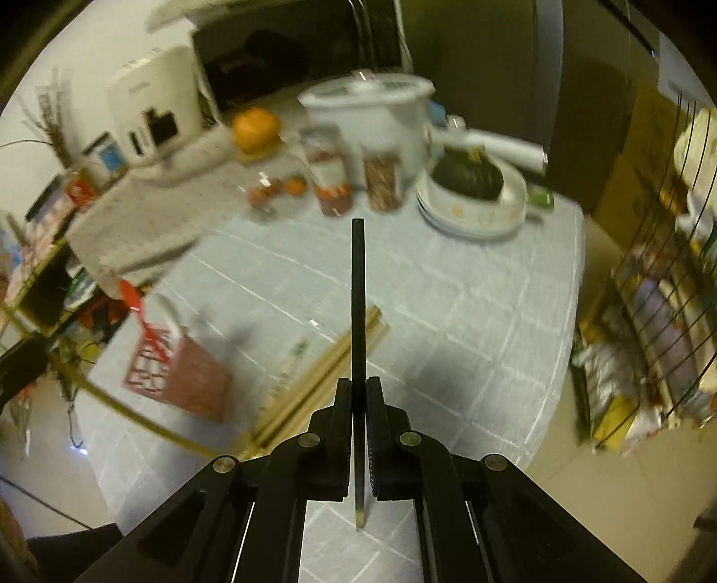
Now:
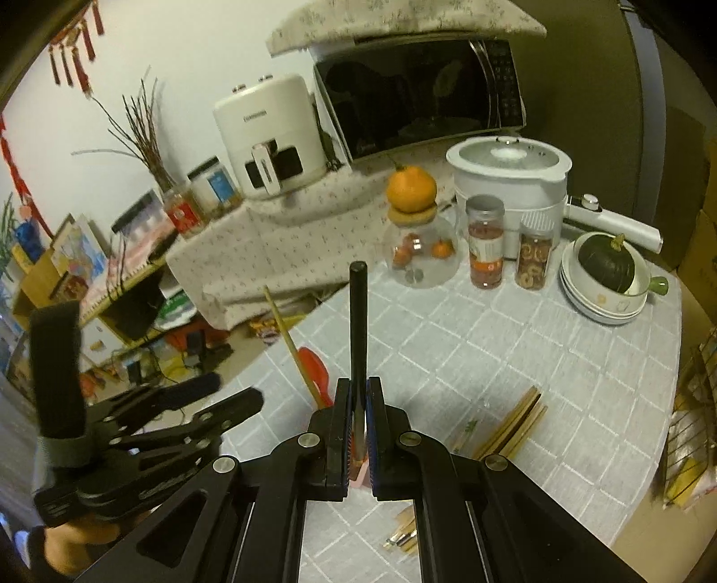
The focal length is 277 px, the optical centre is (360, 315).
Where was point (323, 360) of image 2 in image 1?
[180, 302]
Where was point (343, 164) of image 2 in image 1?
[216, 122]
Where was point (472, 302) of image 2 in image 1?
[319, 230]
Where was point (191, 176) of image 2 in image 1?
[86, 153]
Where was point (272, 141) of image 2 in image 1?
[152, 109]
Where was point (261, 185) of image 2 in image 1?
[140, 151]
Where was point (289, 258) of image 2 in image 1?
[171, 219]
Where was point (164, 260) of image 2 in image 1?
[65, 239]
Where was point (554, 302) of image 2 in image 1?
[409, 223]
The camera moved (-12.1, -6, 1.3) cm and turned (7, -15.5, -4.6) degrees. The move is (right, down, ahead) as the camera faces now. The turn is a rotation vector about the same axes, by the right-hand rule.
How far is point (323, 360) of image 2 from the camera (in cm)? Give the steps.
Same point in image 1: (180, 302)
Lens distortion: too large to triangulate
Estimated depth ≈ 43.1 cm
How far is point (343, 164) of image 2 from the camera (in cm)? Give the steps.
Same point in image 1: (216, 122)
Lens distortion: too large to triangulate
Estimated depth ≈ 60.3 cm
